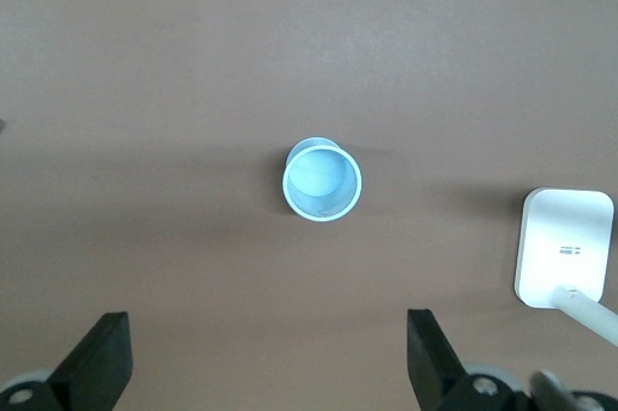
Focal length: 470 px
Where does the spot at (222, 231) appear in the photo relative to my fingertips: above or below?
above
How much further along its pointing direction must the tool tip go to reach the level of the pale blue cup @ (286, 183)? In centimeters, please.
37.7
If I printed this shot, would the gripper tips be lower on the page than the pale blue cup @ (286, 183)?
yes
